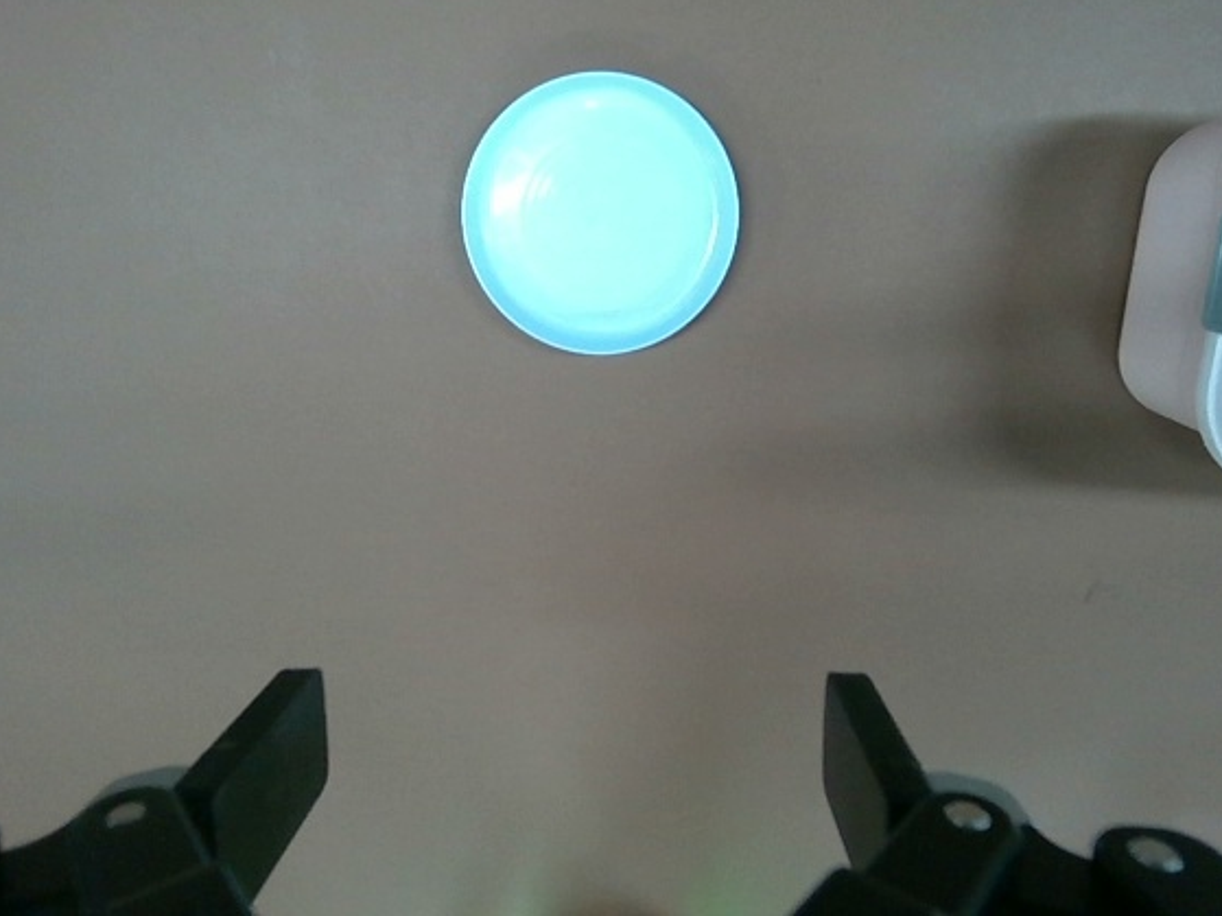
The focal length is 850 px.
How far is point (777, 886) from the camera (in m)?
0.678
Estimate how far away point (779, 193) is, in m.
0.578
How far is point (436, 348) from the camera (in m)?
0.603
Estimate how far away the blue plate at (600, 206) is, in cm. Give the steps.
Actual size ≈ 18.4 cm
Edge pixels: (600, 73), (600, 353)
Apparent size = 353 − 73 = 280 px
Distance = focal length × actual size ÷ apparent size = 850 × 18.4 ÷ 280 = 55.9 cm
